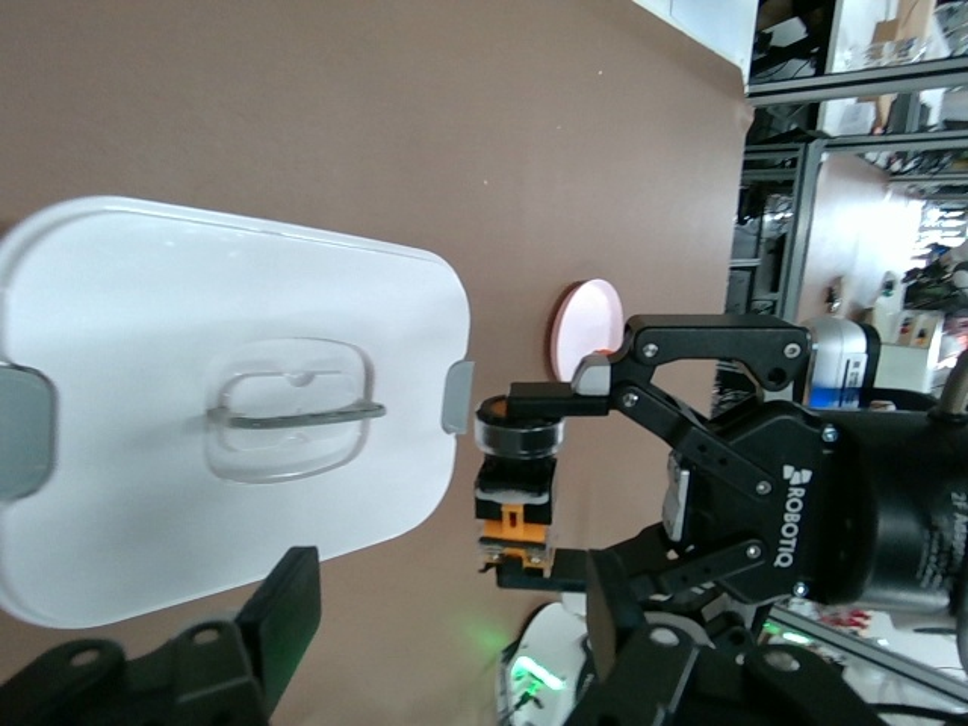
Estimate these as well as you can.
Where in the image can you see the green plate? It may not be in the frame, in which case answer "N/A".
N/A
